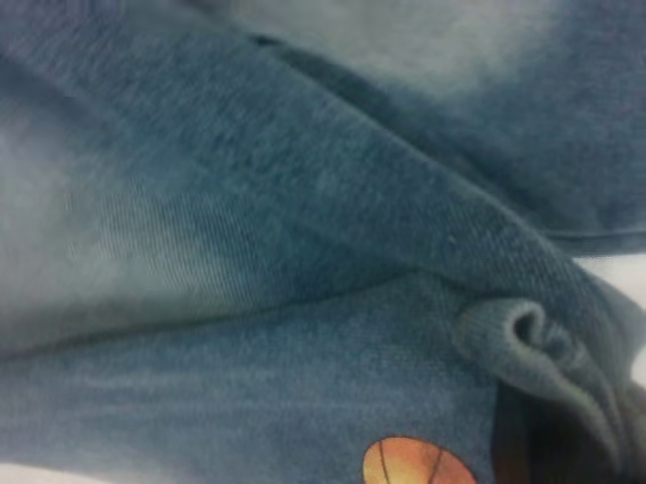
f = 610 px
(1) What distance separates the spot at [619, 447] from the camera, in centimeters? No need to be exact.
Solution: Depth: 11 centimeters.
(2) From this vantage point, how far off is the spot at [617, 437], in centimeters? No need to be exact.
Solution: Looks like 11 centimeters.
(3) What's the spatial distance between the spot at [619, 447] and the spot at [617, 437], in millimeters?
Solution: 2 millimeters or so.
